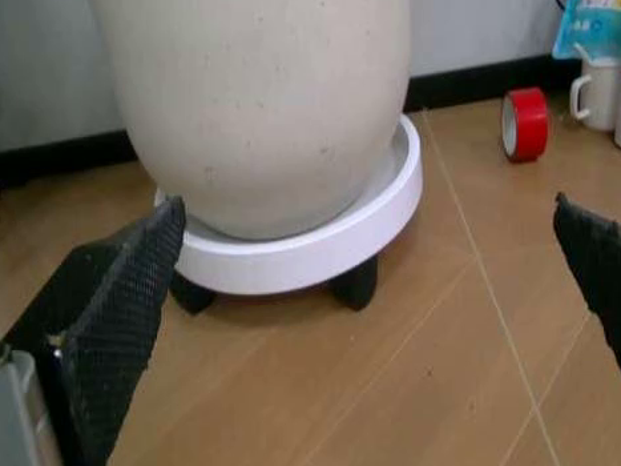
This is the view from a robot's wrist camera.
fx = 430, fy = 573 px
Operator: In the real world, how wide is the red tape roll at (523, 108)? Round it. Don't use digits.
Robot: Seven centimetres.
